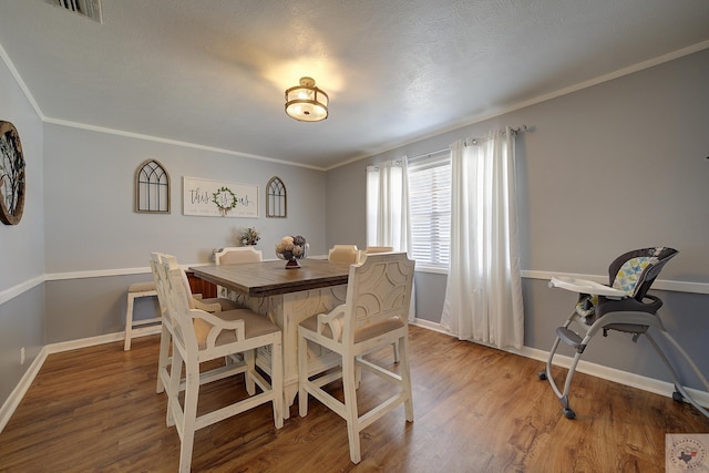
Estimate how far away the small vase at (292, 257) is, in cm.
230.7
